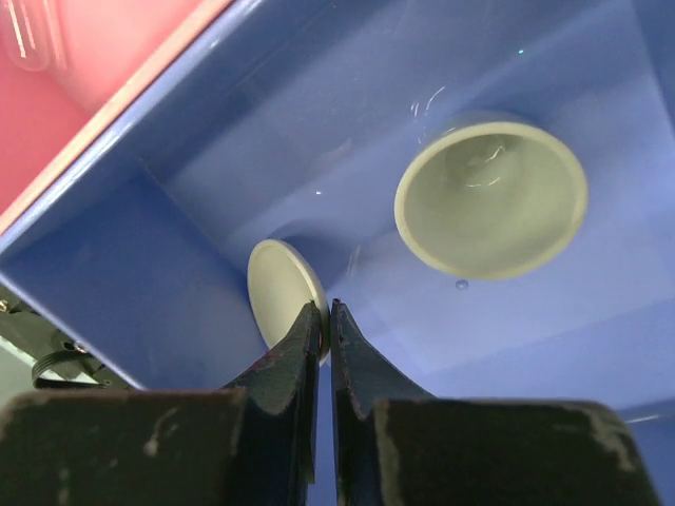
Q1. What is the distance between the camera and the spot at pixel (5, 370)?
A1. roughly 278 mm

Q2. For the log: distance between the spot at pixel (259, 342) and the spot at pixel (245, 274)?
A2. roughly 30 mm

Q3. Has the spot at pixel (510, 216) got more than 200 mm of space between it and the camera?
A3. no

Q4. Depth check: is the spot at pixel (173, 302) in front of the spot at pixel (245, 274) from the camera's point of view?
A4. yes

Q5. How far is the spot at pixel (261, 246) from me, looking through this camera?
A5. roughly 164 mm

